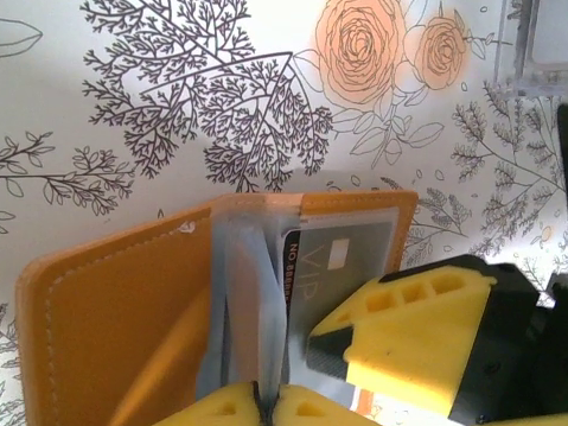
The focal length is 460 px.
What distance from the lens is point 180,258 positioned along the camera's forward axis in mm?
131

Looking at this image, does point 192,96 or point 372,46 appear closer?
point 192,96

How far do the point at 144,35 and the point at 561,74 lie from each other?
0.553ft

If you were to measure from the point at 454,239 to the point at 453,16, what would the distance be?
95mm

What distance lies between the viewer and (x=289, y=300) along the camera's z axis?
15.1 centimetres

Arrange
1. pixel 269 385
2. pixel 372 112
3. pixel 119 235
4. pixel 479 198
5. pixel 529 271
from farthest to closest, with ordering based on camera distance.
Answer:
pixel 529 271 > pixel 479 198 > pixel 372 112 > pixel 119 235 > pixel 269 385

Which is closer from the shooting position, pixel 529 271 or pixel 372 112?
pixel 372 112

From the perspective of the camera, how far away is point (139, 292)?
0.401 feet

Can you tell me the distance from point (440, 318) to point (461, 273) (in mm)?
19

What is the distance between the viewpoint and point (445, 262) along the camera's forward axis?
173mm

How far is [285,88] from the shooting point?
0.148 metres

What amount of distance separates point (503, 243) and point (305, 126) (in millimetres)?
144

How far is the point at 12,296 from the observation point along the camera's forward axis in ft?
0.377

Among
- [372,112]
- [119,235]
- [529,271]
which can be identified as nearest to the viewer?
[119,235]

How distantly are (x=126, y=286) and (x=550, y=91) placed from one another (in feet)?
0.661

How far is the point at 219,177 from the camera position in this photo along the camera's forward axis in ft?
0.466

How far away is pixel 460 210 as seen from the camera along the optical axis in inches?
8.49

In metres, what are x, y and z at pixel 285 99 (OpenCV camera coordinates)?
(0.000, -0.036, 0.149)

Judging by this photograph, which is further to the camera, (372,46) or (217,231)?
(372,46)

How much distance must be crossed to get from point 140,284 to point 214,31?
0.073 meters

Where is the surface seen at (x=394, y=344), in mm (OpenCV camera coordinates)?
(38, 45, 159)

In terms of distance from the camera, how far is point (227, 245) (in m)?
0.139

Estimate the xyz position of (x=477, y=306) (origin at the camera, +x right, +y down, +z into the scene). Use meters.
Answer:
(0.064, 0.031, 0.155)
